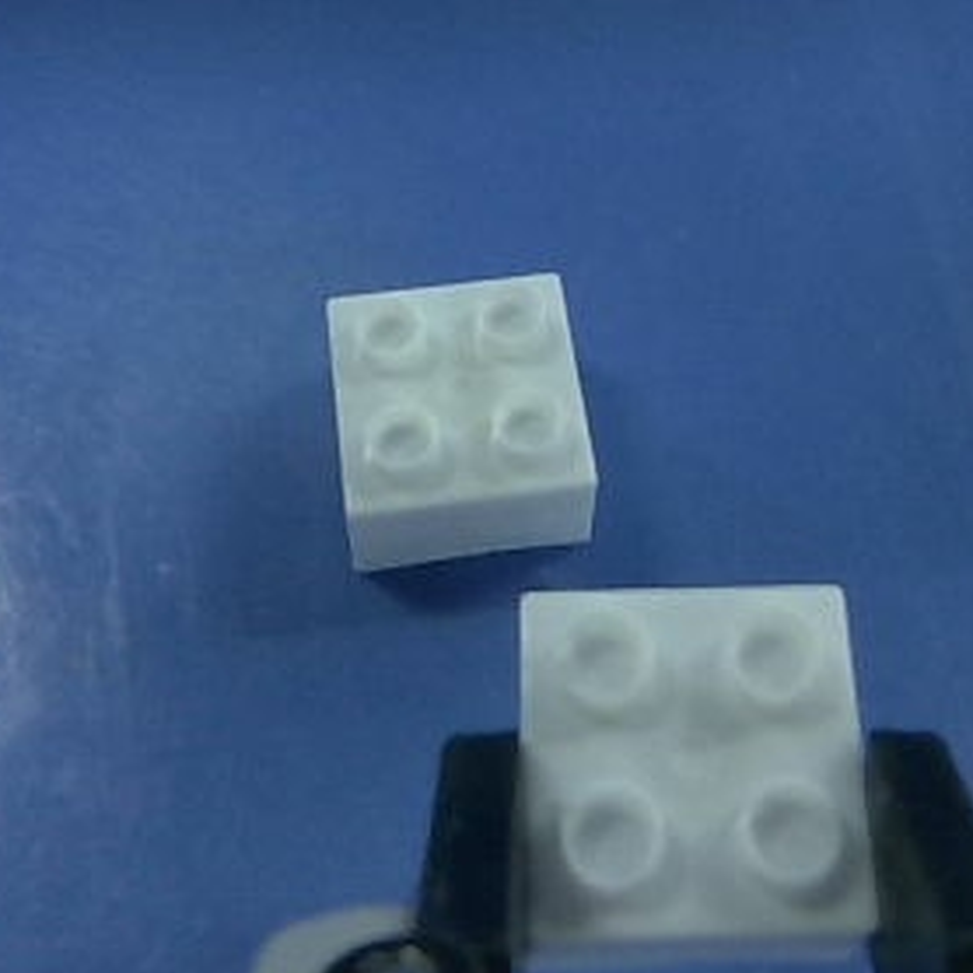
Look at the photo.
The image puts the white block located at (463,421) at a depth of 0.21 m.
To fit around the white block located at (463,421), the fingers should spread 0.03 m.
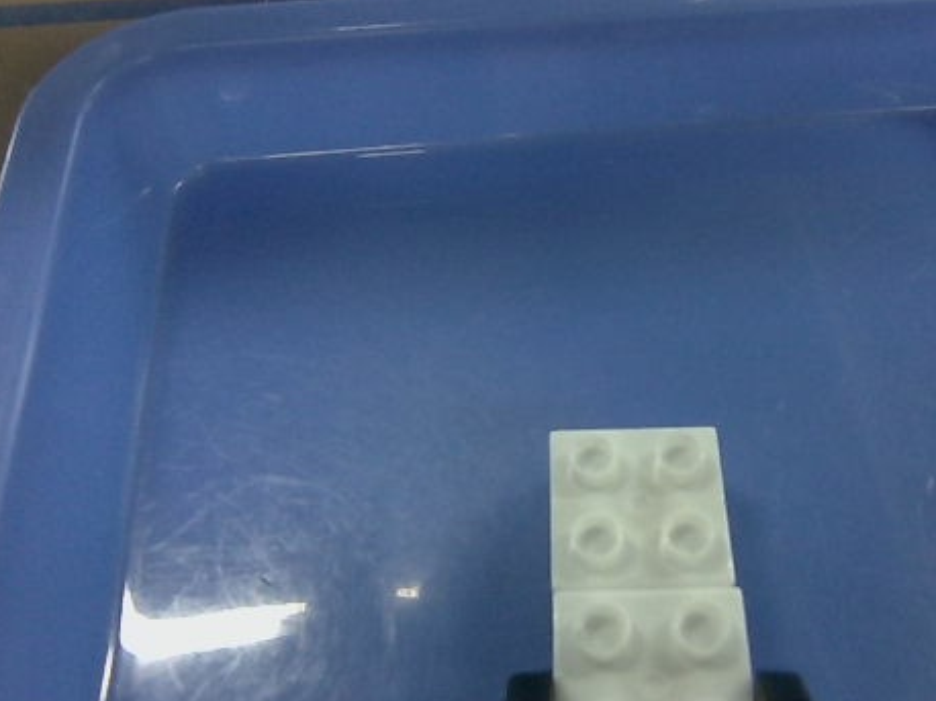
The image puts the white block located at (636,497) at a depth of 0.17 m.
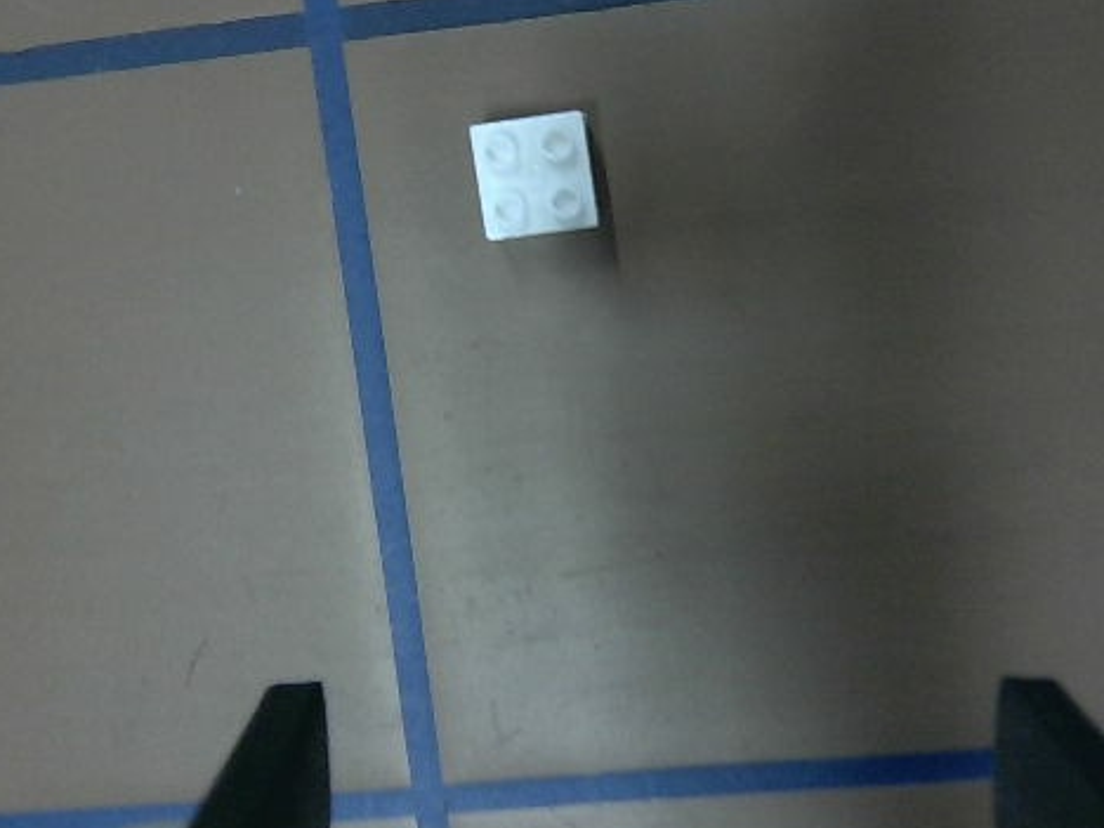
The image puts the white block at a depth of 0.31 m.
